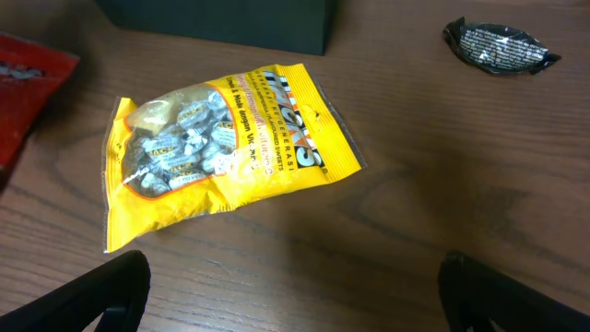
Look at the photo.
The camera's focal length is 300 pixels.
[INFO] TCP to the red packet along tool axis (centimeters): 18.1
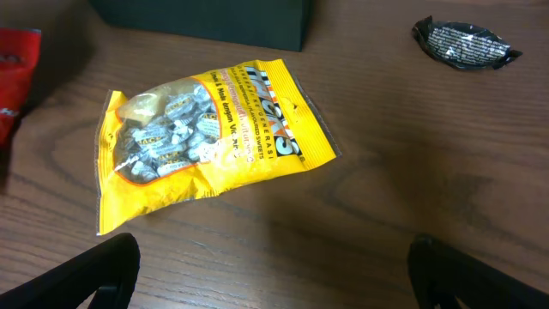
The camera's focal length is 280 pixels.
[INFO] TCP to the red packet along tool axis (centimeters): 18.0
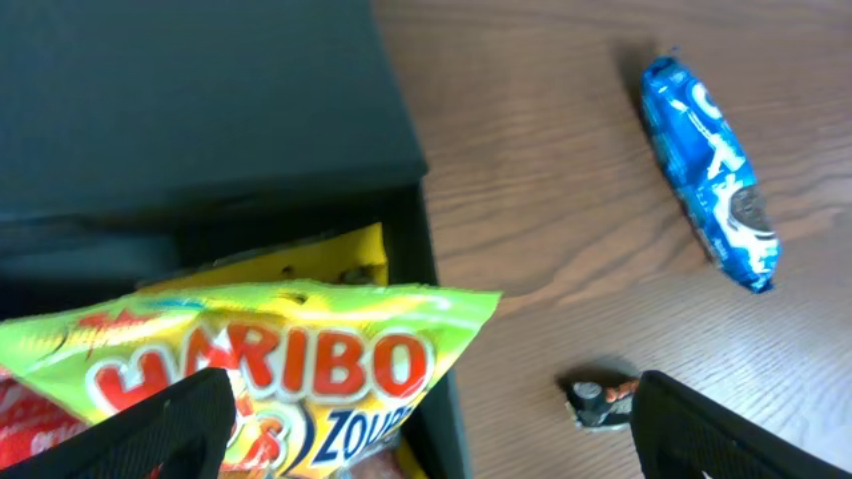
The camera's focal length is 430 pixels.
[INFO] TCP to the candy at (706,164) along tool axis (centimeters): 22.4
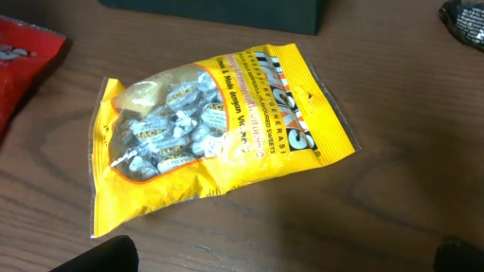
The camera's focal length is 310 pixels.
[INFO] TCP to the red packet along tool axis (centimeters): 18.5
